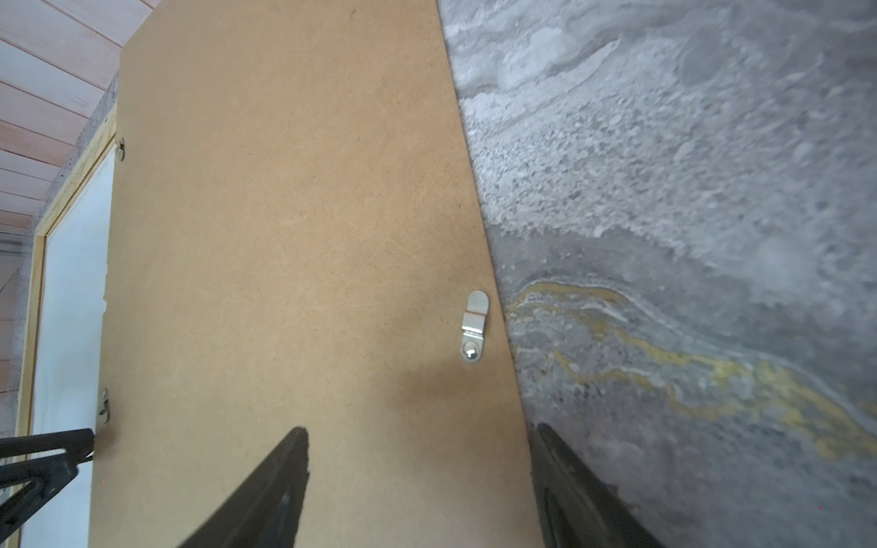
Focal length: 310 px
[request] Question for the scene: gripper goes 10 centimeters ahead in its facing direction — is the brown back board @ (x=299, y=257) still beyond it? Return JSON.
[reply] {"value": false}
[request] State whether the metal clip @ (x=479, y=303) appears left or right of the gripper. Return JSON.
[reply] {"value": "right"}
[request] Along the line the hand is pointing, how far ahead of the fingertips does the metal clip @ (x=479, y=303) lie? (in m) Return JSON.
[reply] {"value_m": 0.031}
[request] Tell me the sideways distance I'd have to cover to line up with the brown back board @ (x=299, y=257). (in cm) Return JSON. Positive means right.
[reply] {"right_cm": -5.6}
